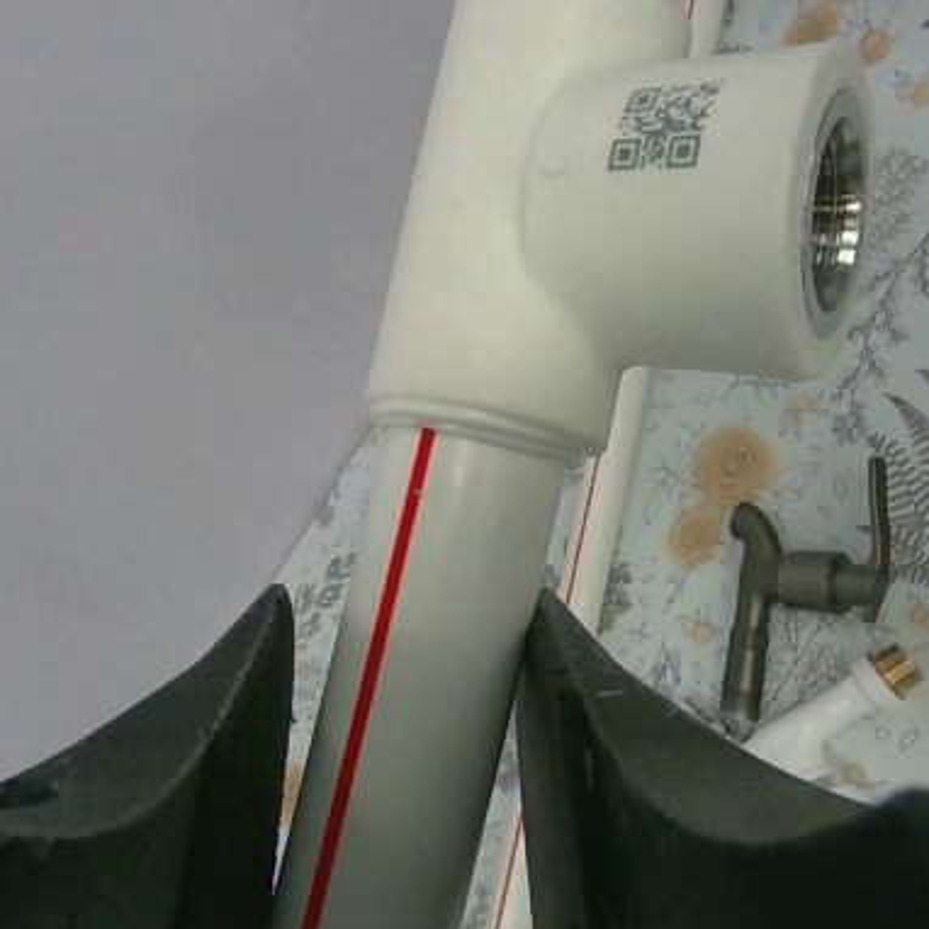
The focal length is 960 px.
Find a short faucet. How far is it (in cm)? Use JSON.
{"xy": [815, 582], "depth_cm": 44.1}
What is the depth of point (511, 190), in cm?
11.7
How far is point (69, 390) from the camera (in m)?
0.534
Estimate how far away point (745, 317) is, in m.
0.103
